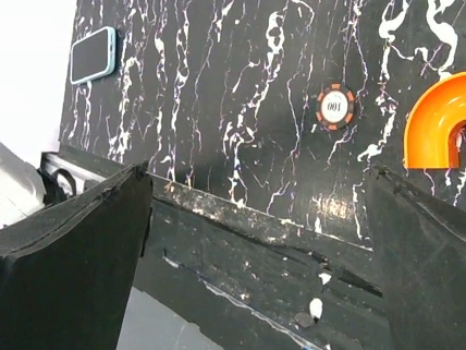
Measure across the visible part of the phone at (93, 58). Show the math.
Actual size ≈ 7.8 cm
Endpoints: (93, 33), (93, 79)
Size in pixels = 79 − 33 = 46 px
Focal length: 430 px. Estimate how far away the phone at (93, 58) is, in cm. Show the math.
Depth = focal length × actual size / size in pixels = 430 × 7.8 / 46 = 72.9 cm
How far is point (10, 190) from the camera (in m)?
0.474
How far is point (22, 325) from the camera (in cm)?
6.8
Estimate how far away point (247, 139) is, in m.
0.448
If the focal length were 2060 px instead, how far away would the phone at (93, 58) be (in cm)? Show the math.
Depth = focal length × actual size / size in pixels = 2060 × 7.8 / 46 = 349.3 cm
